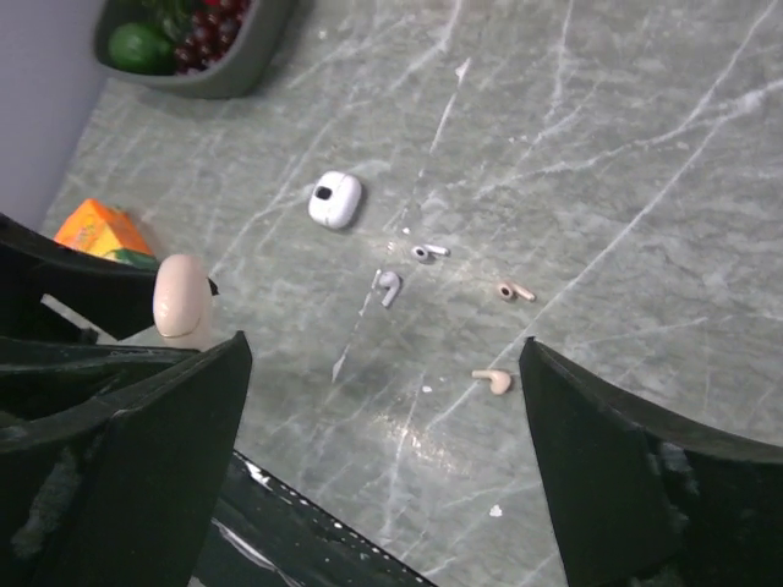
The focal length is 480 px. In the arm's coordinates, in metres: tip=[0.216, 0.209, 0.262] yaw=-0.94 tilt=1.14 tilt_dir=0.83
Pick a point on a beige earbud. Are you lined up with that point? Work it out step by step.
Beige earbud: pixel (498, 378)
Where the gripper would land, going straight down: (523, 380)
Error right in the image ≈ -0.017 m
Error up in the image ≈ 0.002 m
Image right, in the arm's axes = (cos(yaw), sin(yaw)) = (cos(-0.94), sin(-0.94)) = (0.590, -0.808)
Image up, in the arm's axes = (-sin(yaw), cos(yaw)) = (0.808, 0.590)
Move = error right * image right + error up * image up = -0.017 * (0.590, -0.808) + 0.002 * (0.808, 0.590) = (-0.008, 0.015) m
New position = tip + move = (0.216, 0.209) + (-0.008, 0.015) = (0.208, 0.224) m
Distance to move = sqrt((-0.008)^2 + 0.015^2) = 0.017 m
Lined up (within 0.02 m)? 0.017 < 0.02, so yes
